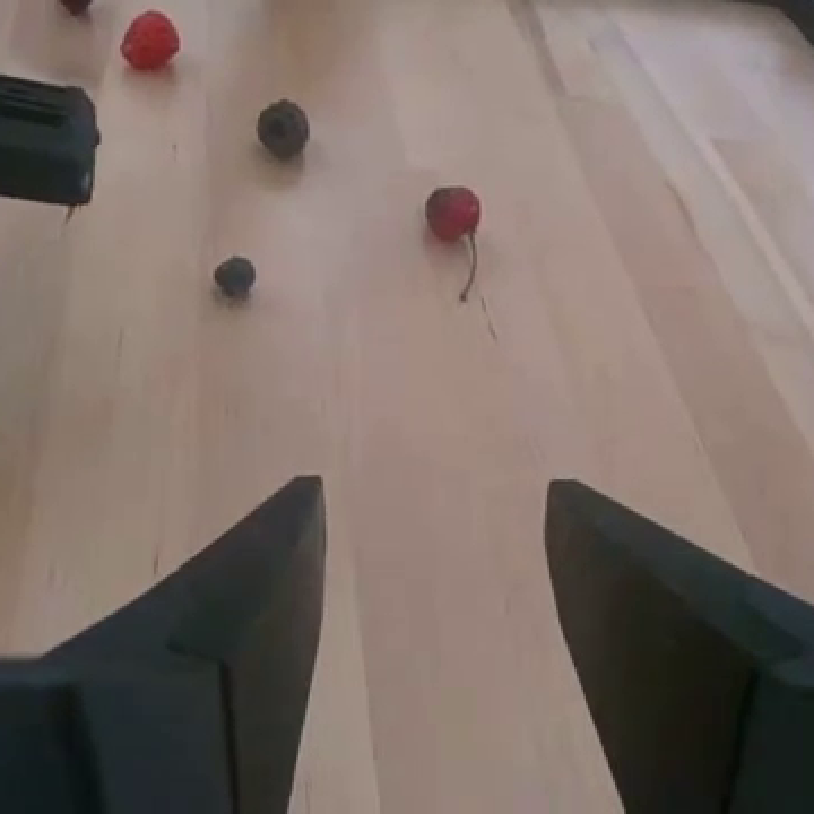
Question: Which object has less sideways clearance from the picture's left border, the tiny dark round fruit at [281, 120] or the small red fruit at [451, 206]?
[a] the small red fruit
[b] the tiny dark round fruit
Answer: b

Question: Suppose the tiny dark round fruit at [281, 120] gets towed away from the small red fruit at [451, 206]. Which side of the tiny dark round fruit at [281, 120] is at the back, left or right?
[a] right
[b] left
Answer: a

